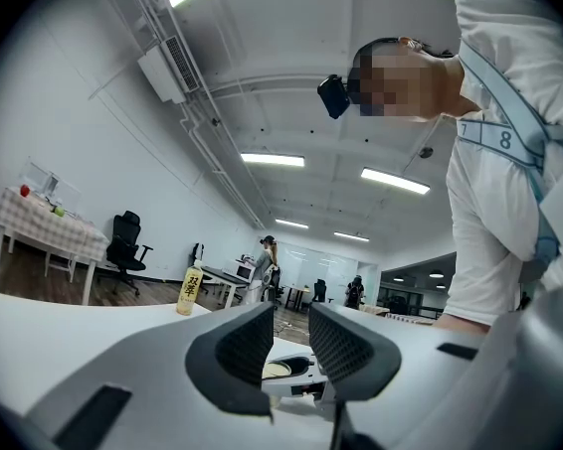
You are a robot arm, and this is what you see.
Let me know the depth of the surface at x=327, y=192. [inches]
170.3 inches.

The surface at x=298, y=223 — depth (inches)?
222.0 inches.

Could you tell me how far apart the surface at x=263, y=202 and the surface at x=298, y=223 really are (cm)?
163.3 centimeters.

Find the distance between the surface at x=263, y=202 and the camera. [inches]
232.1 inches.

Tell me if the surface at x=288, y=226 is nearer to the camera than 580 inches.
Yep.

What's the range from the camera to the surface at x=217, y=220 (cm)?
421.0 centimeters.

